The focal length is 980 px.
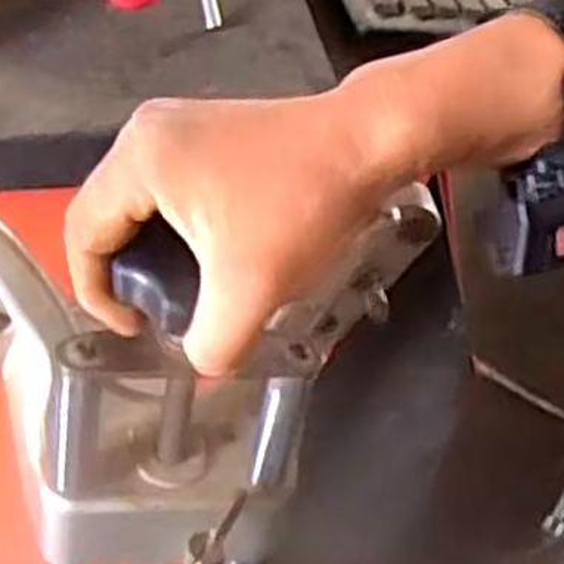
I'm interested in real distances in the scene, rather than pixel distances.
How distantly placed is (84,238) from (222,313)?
62 mm

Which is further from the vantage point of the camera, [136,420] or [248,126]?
[136,420]

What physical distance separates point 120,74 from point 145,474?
221 mm

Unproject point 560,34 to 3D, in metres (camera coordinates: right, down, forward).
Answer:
(0.099, -0.089, 0.368)

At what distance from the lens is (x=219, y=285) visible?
1.097 ft

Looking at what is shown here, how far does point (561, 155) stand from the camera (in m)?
0.388

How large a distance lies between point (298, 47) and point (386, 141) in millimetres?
241

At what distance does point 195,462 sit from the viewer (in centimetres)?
45.1

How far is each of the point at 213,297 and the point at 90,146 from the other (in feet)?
0.627

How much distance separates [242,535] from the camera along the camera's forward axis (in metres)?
0.460

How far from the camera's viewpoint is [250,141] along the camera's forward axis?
13.48 inches

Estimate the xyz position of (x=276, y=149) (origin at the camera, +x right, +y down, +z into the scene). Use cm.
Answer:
(-0.2, -4.5, 34.3)

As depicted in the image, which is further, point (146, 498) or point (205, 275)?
point (146, 498)

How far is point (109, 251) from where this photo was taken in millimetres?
360

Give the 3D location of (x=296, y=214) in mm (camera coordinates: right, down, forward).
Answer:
(4, -23, 339)

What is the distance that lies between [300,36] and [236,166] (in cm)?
26.8

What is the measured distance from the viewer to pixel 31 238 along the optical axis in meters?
0.533

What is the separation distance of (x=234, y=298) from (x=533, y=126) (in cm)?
12.8

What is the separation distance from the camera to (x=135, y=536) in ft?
1.466

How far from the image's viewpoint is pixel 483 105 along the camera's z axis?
1.162 ft
